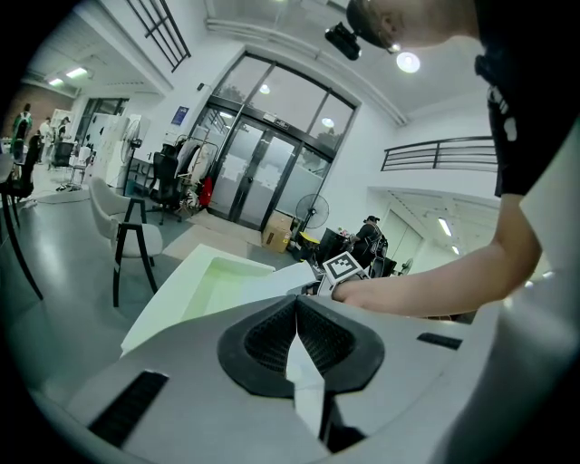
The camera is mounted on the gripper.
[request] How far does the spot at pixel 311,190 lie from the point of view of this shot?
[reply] Around 3.46 metres.
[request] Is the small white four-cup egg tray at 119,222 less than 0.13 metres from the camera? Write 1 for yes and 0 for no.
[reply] I can't see the small white four-cup egg tray here.
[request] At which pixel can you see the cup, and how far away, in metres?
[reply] I can't tell, because I don't see any cup.
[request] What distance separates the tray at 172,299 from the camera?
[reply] It's about 0.17 metres away.
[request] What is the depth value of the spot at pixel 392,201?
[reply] About 3.75 metres.
